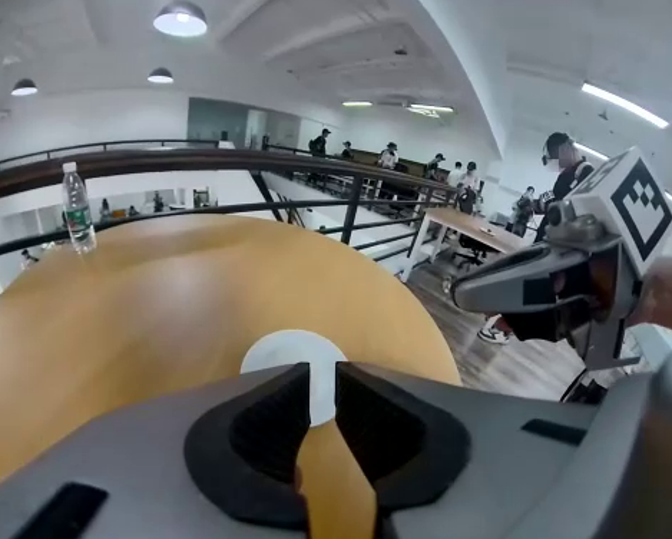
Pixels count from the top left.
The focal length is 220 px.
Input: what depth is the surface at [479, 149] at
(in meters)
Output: Approximately 4.80m.
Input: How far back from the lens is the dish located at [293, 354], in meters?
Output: About 0.31m.
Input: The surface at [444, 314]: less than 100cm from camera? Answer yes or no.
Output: No
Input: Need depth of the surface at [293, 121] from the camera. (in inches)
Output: The depth is 235in.
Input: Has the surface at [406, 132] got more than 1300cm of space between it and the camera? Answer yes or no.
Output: No
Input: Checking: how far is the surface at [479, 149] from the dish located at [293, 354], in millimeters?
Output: Just about 6842mm.
